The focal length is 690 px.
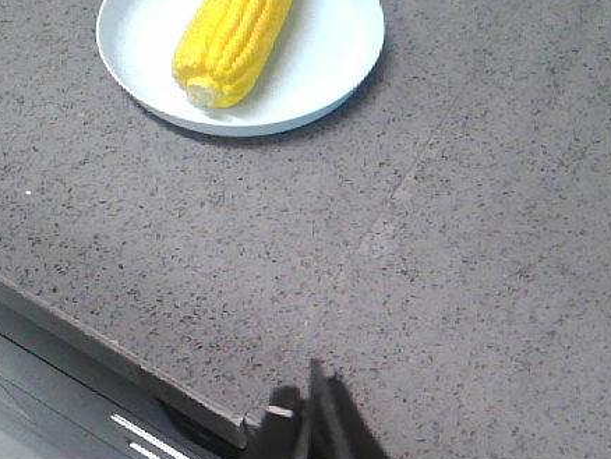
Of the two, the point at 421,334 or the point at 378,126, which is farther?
the point at 378,126

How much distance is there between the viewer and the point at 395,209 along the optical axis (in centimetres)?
38.9

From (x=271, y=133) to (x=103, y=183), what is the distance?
10.1 cm

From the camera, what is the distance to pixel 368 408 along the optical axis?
0.322 metres

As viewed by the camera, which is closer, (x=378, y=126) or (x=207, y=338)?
(x=207, y=338)

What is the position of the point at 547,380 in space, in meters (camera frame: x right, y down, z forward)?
(0.117, 0.073, 0.334)

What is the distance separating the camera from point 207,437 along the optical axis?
35.8 cm

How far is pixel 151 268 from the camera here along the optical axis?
361mm

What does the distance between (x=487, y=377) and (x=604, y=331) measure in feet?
0.224

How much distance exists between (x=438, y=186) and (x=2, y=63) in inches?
11.28

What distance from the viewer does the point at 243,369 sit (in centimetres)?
33.1

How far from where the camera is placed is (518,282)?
0.365m

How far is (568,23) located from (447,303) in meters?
0.249

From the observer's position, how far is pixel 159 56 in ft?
1.480

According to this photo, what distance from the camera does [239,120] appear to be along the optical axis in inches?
16.48

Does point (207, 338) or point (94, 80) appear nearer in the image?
point (207, 338)

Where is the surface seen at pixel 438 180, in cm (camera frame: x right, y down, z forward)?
(7.8, -2.8, 40.2)

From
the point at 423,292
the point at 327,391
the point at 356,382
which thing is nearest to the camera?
the point at 327,391

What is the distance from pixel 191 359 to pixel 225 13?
0.684 feet

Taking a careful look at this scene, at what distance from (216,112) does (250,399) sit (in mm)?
185

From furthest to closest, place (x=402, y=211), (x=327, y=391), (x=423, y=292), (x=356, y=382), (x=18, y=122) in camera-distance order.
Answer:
(x=18, y=122) > (x=402, y=211) > (x=423, y=292) > (x=356, y=382) > (x=327, y=391)

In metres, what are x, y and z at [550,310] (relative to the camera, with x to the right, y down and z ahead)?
(0.126, 0.042, 0.356)

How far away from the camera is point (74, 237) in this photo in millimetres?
370
